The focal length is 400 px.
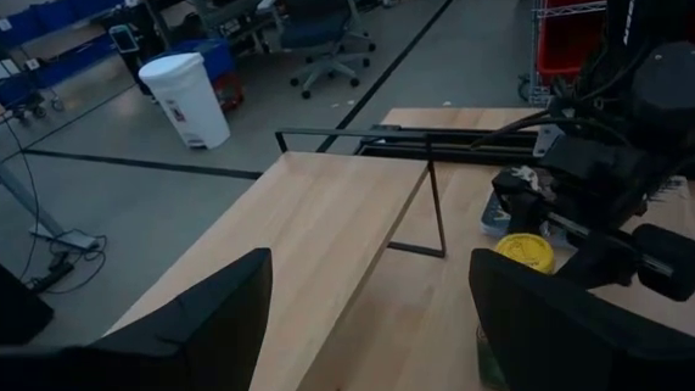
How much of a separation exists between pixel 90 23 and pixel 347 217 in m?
5.963

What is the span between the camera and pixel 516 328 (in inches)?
3.33

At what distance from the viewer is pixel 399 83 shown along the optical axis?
2.817 meters

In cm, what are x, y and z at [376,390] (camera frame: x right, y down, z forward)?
(2.9, 19.5, 39.2)

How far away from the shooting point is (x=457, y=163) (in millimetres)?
649

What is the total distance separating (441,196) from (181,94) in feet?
7.928

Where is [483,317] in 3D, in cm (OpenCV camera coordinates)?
(3.4, 3.1, 9.9)

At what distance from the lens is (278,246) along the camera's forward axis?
1.229ft

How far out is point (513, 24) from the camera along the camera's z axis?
125.33 inches

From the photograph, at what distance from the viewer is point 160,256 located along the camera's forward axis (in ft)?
6.367

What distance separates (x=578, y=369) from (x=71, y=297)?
7.541ft

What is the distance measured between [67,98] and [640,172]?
19.647 feet

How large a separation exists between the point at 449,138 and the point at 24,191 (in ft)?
8.343

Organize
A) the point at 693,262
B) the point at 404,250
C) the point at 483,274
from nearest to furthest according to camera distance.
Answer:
the point at 483,274
the point at 693,262
the point at 404,250

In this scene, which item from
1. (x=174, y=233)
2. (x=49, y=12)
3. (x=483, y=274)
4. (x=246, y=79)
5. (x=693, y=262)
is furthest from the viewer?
(x=49, y=12)

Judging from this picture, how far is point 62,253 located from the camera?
7.011 feet

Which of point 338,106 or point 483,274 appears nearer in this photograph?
point 483,274

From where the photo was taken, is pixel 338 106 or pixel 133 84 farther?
pixel 133 84

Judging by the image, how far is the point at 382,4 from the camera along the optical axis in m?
4.496

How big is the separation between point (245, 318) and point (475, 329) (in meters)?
0.389

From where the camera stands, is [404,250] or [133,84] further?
[133,84]

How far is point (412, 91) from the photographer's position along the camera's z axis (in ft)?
8.741

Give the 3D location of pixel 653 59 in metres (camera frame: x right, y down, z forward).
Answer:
(0.247, -0.110, 0.323)
